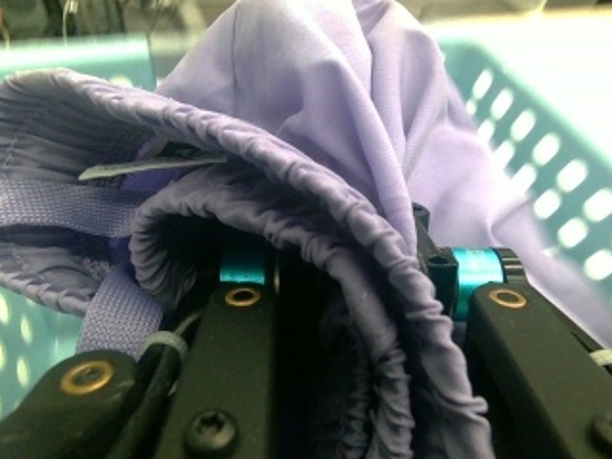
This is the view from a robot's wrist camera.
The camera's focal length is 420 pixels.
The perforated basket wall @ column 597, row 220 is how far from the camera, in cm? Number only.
14.8
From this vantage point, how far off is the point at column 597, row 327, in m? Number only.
0.151
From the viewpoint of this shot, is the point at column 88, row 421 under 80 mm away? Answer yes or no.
yes
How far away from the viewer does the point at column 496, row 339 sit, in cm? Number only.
6.4
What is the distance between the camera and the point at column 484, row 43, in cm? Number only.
18.6
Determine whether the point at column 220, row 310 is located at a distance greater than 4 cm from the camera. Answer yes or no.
yes
